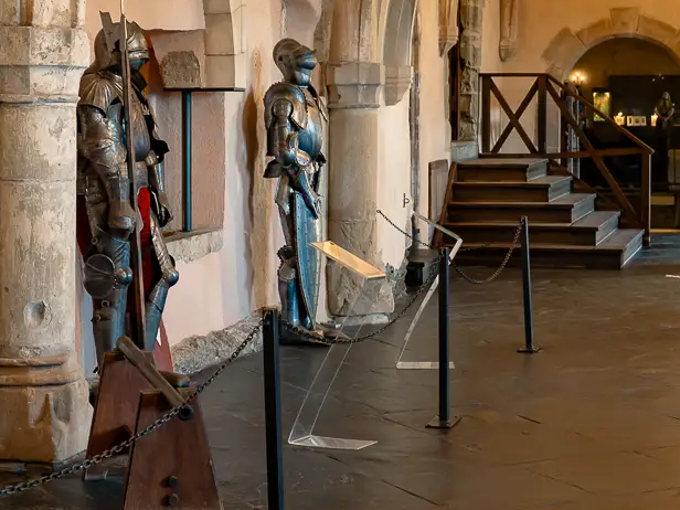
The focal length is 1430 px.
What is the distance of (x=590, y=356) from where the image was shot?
306 inches

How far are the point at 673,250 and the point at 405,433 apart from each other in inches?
367

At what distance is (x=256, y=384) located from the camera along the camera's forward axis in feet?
23.1

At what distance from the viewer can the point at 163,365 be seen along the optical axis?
575cm

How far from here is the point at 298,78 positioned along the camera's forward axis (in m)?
7.85

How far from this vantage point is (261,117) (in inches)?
330

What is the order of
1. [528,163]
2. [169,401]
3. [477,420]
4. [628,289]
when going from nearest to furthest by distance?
1. [169,401]
2. [477,420]
3. [628,289]
4. [528,163]

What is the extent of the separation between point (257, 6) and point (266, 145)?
974mm

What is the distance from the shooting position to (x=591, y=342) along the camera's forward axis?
826 cm

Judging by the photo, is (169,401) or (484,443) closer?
(169,401)

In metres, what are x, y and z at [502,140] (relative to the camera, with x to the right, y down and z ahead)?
(1.74, -1.22, 15.12)

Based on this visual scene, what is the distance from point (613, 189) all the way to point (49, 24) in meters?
10.5

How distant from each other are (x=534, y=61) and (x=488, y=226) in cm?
506

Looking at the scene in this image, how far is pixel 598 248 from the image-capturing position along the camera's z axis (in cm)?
1266

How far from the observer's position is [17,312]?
17.8 feet

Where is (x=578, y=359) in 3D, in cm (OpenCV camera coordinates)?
(129, 56, 767)

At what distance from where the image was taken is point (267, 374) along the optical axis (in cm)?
396

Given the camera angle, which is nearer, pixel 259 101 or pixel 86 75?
pixel 86 75

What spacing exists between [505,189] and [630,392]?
722 cm

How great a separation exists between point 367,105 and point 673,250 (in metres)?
6.53

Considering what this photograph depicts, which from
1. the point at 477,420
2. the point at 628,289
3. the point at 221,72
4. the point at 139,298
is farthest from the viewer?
the point at 628,289

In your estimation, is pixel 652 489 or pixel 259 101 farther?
pixel 259 101

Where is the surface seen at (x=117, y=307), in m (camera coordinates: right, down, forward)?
(-0.88, 0.21, 5.71)
